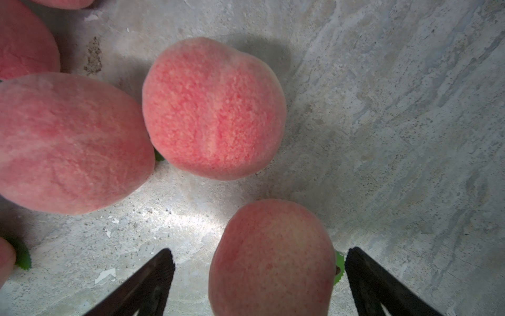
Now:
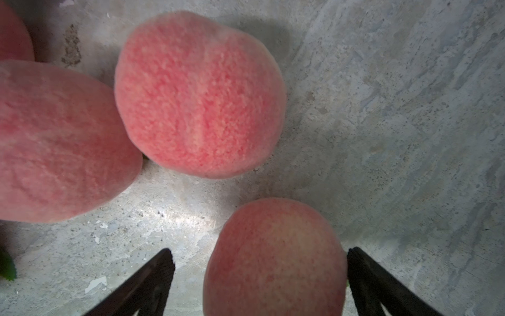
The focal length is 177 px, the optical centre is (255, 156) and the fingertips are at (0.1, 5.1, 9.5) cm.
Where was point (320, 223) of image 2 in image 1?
[313, 222]
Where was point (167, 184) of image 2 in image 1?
[176, 184]
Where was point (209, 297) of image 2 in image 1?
[214, 283]
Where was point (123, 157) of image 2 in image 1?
[140, 159]
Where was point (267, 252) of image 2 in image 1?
[266, 245]
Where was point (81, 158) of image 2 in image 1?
[107, 158]
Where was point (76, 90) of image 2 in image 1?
[104, 99]
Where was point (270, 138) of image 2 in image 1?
[272, 146]
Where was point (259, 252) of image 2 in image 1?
[260, 244]
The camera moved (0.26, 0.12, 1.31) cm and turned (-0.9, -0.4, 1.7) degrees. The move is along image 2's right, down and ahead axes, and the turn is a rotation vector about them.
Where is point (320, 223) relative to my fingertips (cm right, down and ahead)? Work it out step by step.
Same point in image 1: (313, 222)
Lens distortion: small
Corrected for the turn = (313, 222) rotated by (0.9, 0.4, -1.7) degrees = (316, 217)
Disparity in y = 217 - 223 = -6 px, too small to triangulate
Estimated depth ≈ 9.2 cm
Right of the camera ≈ 3.4 cm
Down from the camera ≈ 3.2 cm
Offset = (right, down, depth) - fingertips = (3.4, 3.2, 9.2) - (0.1, 5.1, 9.5) = (3.3, -1.9, -0.3) cm
Between the fingers? maybe
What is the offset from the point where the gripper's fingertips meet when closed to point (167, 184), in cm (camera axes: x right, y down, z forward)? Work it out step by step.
Same point in image 1: (176, 184)
Lens distortion: small
Corrected for the turn = (176, 184) rotated by (0.9, 0.4, -1.7) degrees = (178, 183)
Disparity in x = 178 - 167 = 11 px
Pixels from centre = 178 - 255 = -77 px
Depth = (focal length * move right - pixels from centre * move ahead) / disparity = (177 * 0.26 - (-77) * 1.31) / 11 = (46.02 - (-100.87)) / 11 = 146.89 / 11 = 13.4 cm
Right of the camera = (x - centre x) * depth / focal length = (167 - 255) * 13.4 / 177 = -6.7 cm
Down from the camera = (y - centre y) * depth / focal length = (184 - 156) * 13.4 / 177 = 2.1 cm
Offset = (right, down, depth) - fingertips = (-6.7, 2.1, 13.4) - (0.1, 5.1, 9.5) = (-6.8, -3.0, 3.9) cm
Between the fingers? no
